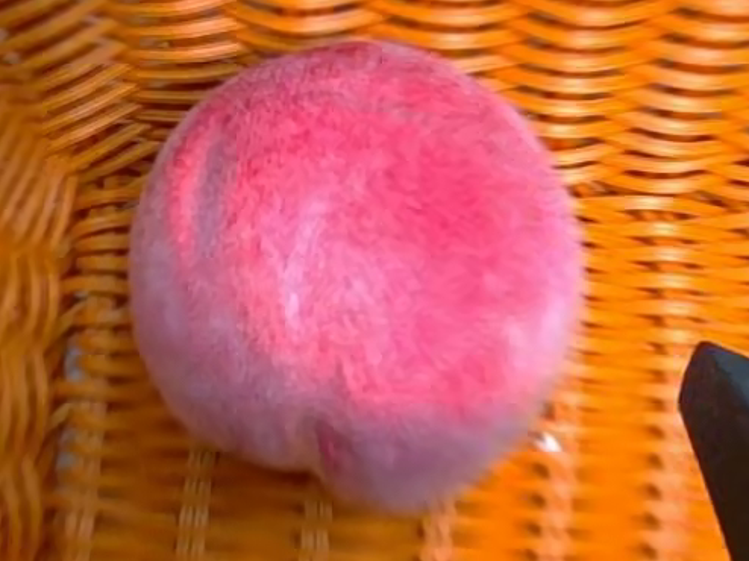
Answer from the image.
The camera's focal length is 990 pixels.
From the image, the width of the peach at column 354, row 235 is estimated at 6.3 cm.
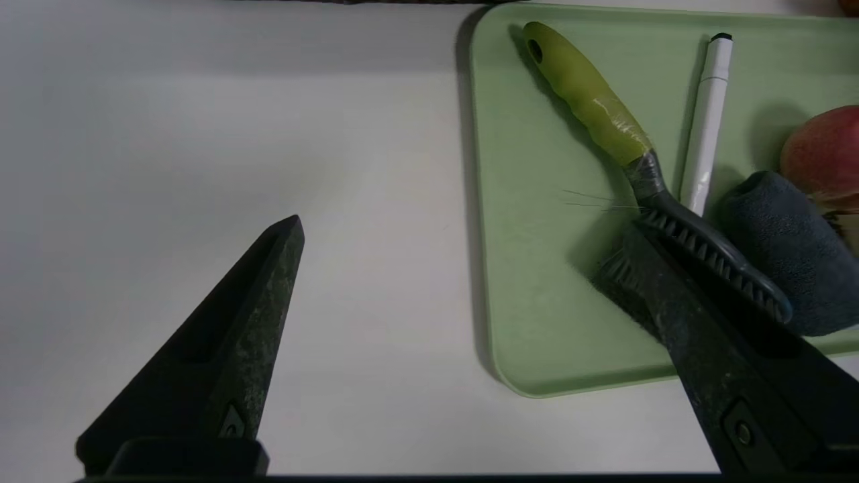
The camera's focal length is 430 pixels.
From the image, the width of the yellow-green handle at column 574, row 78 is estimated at 2.7 cm.
